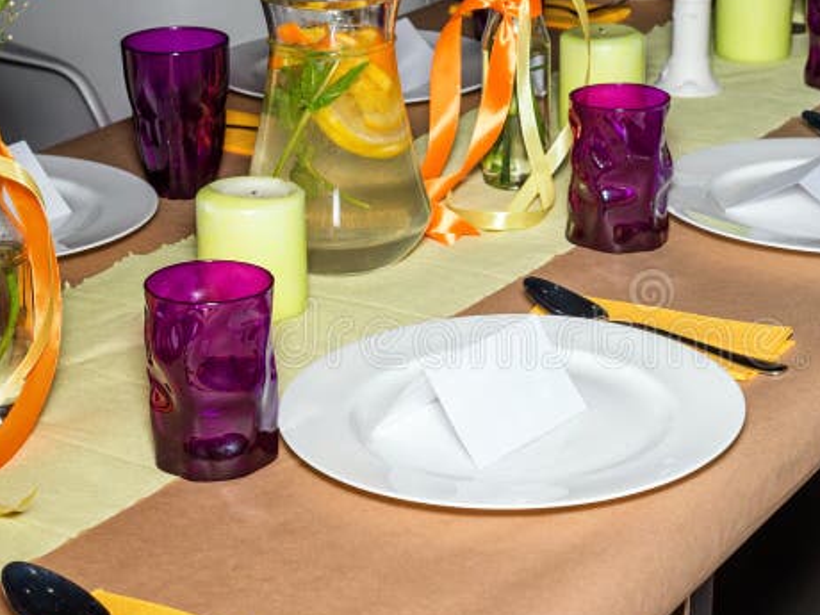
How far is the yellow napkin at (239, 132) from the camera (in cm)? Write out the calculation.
Edge pixels: (241, 110), (241, 155)
Physical size ≈ 4.0 cm
Size in pixels = 155 - 110 = 45 px
Focal length ≈ 1670 px
Distance = focal length × physical size / size in pixels = 1670 × 4.0 / 45 = 148.4 cm
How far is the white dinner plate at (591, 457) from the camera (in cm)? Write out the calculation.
Edge pixels: (279, 410), (747, 410)
Physical size ≈ 24.7 cm
Size in pixels = 747 - 279 = 468 px
Distance = focal length × physical size / size in pixels = 1670 × 24.7 / 468 = 88.1 cm
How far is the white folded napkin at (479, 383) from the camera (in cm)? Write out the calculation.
Edge pixels: (375, 440), (558, 349)
Physical size ≈ 10.7 cm
Size in pixels = √((558 - 375)² + (440 - 349)²) = 204 px
Distance = focal length × physical size / size in pixels = 1670 × 10.7 / 204 = 87.6 cm
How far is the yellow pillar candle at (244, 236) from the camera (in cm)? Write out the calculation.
Edge pixels: (276, 178), (276, 323)
Physical size ≈ 9.1 cm
Size in pixels = 323 - 178 = 145 px
Distance = focal length × physical size / size in pixels = 1670 × 9.1 / 145 = 104.8 cm
